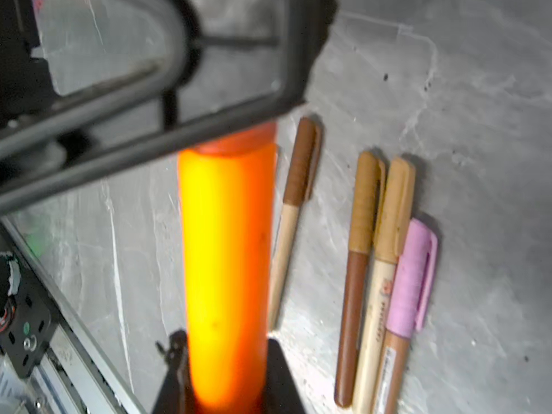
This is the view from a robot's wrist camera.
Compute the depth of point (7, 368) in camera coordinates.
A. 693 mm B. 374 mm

B

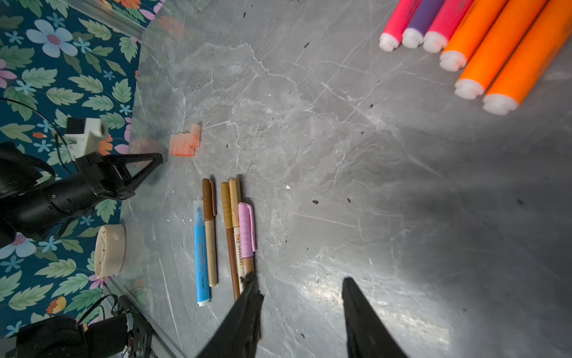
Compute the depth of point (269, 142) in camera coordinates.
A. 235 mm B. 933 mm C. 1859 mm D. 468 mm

A

